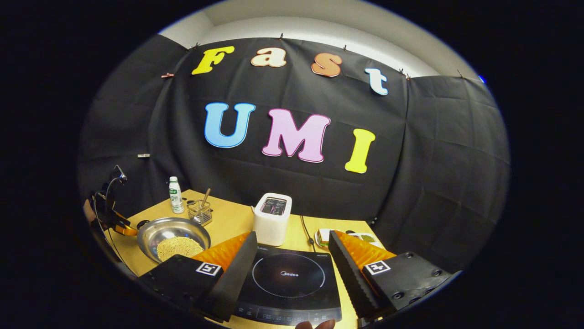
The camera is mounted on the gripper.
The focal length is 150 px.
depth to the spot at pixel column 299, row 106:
0.79 meters
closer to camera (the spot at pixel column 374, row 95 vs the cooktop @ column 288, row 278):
the cooktop @ column 288, row 278
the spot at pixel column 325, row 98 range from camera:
0.79 meters
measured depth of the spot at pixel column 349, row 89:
0.78 meters
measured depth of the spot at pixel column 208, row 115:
0.75 meters
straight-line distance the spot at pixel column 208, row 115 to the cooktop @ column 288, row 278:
0.97 meters
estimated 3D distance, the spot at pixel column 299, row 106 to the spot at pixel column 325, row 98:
0.17 meters
